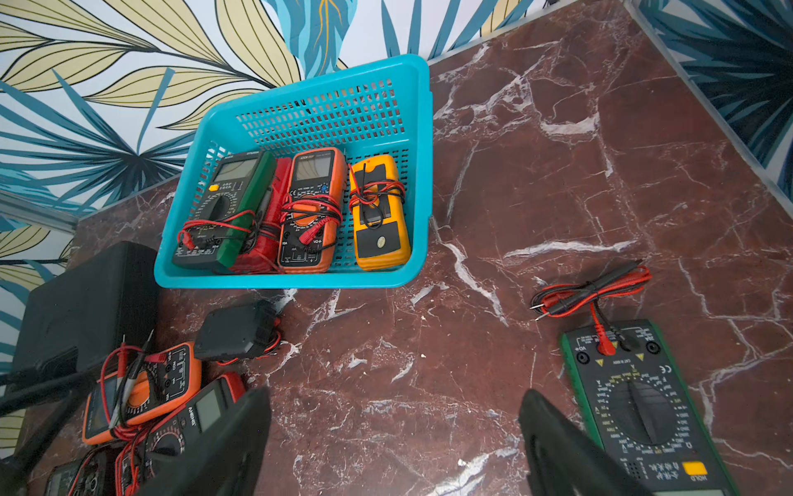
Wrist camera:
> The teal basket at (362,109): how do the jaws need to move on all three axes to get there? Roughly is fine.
4 cm to the left, 7 cm up, 37 cm forward
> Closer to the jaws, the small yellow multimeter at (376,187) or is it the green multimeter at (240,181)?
The small yellow multimeter
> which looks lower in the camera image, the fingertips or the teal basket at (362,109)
The fingertips
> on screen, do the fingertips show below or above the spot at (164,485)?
Above
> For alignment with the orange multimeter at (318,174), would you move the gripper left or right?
Left
